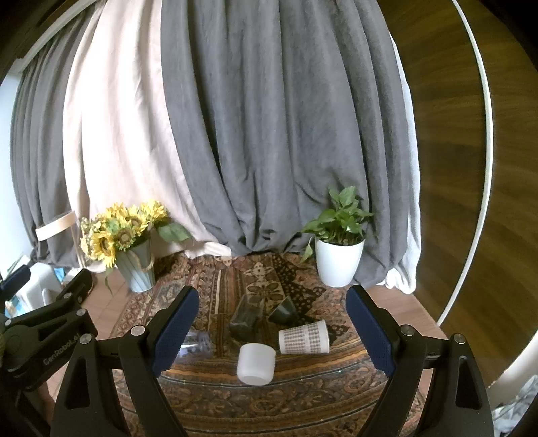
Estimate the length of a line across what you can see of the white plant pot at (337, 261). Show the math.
Physical size ≈ 11.9 cm
Opposite edges: (316, 262), (358, 264)
Size in pixels = √((358 − 316)² + (264 − 262)²) = 42 px
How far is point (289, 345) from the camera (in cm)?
35.5
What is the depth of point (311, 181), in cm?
61.3
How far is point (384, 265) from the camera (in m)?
0.510
